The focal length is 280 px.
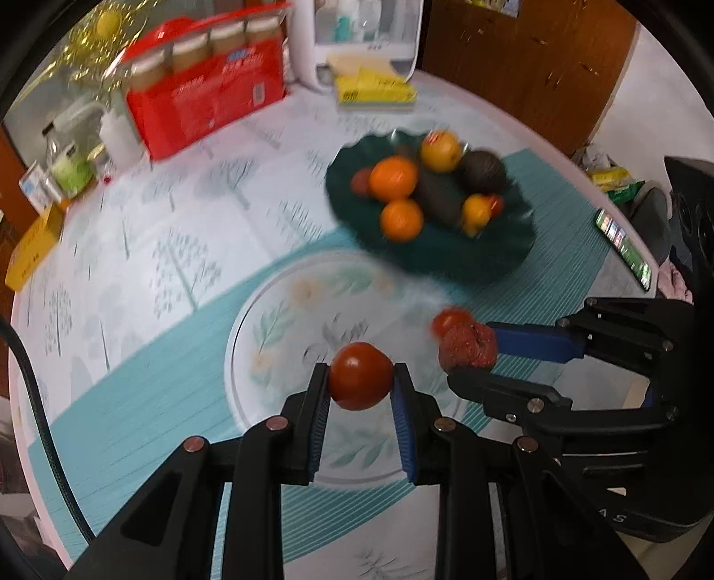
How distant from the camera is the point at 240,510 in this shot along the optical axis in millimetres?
42

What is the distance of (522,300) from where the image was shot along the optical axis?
0.242 meters

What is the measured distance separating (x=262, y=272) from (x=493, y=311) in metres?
0.218

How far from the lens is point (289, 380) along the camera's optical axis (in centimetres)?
20.0

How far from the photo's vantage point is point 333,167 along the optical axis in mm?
283

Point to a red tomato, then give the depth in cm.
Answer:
(359, 376), 10.4 cm

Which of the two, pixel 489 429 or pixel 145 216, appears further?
pixel 145 216

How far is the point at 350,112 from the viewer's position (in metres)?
0.403

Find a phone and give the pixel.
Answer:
[622, 243]

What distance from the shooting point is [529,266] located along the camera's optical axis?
263mm

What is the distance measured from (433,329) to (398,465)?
0.109 metres

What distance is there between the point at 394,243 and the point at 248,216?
16.1 cm

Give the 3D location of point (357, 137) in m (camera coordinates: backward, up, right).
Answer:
(-0.361, 0.223, 0.001)

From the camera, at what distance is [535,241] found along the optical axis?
28.3 cm

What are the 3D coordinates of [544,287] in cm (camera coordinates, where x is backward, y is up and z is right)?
(-25.1, 0.4, 20.4)

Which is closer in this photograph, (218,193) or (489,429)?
(489,429)

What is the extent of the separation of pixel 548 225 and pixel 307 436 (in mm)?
379

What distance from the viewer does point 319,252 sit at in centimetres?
25.8
